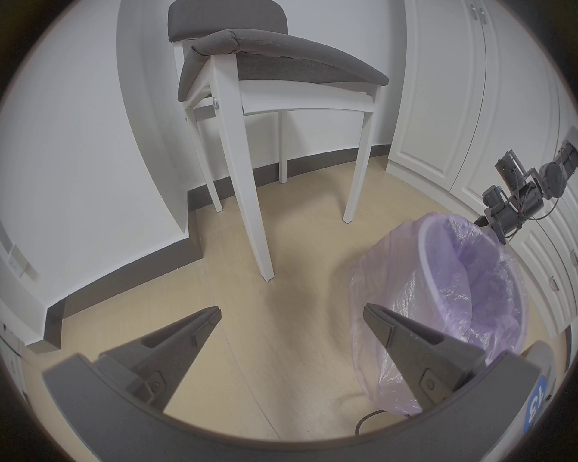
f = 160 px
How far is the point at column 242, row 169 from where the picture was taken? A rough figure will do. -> 18 centimeters
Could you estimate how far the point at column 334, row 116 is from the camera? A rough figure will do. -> 67 centimeters
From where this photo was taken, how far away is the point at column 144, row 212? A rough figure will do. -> 28 centimeters
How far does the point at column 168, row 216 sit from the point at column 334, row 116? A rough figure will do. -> 85 centimeters
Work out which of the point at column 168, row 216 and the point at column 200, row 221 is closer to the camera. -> the point at column 168, row 216
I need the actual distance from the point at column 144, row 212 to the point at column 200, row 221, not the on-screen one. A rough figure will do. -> 28 centimeters
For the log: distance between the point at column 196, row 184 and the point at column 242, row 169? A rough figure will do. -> 49 centimeters
